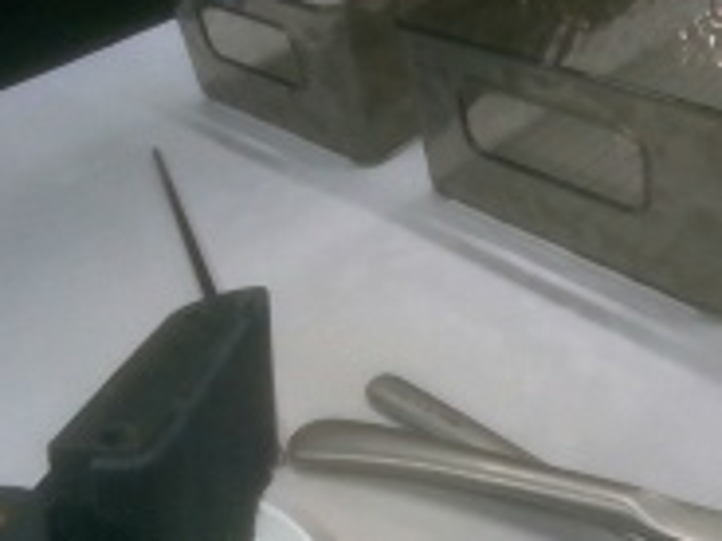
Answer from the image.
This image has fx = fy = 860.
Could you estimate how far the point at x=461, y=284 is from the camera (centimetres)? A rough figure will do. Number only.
31
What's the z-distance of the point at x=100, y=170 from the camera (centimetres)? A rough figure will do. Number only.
45
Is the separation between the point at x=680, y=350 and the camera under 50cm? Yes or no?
Yes.
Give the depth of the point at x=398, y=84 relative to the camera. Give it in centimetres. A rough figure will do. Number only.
39
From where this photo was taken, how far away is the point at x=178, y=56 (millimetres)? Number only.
549
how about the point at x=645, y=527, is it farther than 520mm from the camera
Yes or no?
No.
